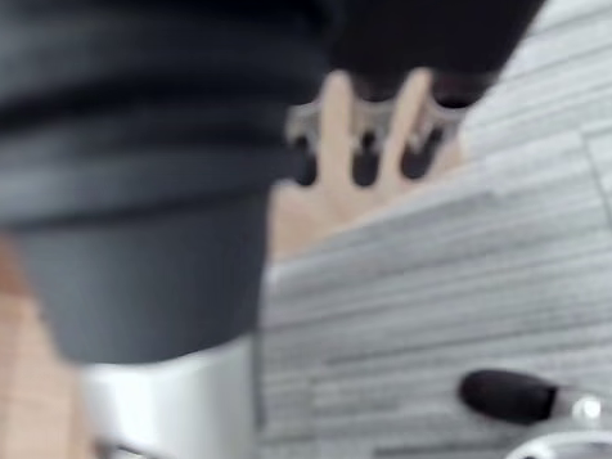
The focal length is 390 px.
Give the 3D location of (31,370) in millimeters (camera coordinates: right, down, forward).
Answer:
(-470, 242, 650)

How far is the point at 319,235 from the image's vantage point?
71.4cm

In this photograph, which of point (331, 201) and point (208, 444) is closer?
point (208, 444)

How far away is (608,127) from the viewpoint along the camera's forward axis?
1.982ft

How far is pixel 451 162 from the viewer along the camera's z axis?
673mm

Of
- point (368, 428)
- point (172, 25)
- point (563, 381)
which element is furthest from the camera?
point (368, 428)

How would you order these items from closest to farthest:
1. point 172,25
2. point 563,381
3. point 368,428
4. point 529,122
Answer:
point 172,25
point 563,381
point 368,428
point 529,122

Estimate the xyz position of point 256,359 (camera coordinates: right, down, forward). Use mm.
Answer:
(-8, 22, 64)

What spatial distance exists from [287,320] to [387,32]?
0.66 metres

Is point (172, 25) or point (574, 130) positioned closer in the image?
point (172, 25)

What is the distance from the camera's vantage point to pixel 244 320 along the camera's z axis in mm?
60

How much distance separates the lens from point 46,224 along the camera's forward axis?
0.04m

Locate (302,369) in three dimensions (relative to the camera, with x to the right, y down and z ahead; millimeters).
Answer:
(-6, 241, 651)

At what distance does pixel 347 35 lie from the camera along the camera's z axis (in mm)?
67

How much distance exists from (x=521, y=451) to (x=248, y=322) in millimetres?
153

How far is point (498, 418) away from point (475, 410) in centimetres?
3.0

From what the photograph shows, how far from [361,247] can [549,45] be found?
18.77 inches

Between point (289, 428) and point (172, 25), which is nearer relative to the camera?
point (172, 25)

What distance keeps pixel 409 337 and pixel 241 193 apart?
60.4cm

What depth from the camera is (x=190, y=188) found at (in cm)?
4.6

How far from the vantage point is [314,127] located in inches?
6.16

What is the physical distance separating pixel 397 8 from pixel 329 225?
25.02 inches

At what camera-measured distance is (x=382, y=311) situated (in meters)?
0.63
